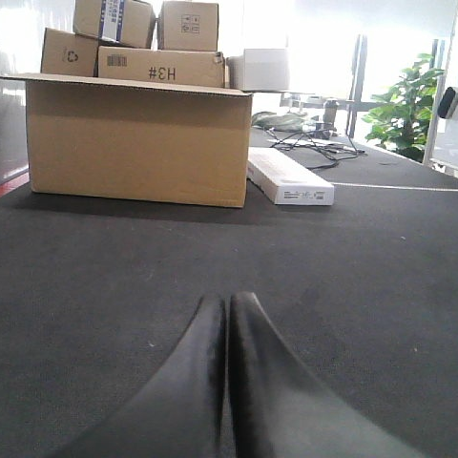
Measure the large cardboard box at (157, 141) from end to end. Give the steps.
Physical size ~ 43.9 cm
Endpoints: (26, 131), (247, 148)
Size in the image = sqrt((247 - 26)**2 + (148 - 131)**2) = 222 px
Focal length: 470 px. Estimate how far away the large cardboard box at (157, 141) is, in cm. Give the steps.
Distance = focal length * physical size / size in the image = 470 * 43.9 / 222 = 92.9 cm
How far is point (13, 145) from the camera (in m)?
1.150
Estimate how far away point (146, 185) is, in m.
0.978
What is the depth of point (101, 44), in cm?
95.4
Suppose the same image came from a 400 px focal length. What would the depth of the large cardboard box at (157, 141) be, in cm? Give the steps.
Distance = focal length * physical size / size in the image = 400 * 43.9 / 222 = 79.1 cm
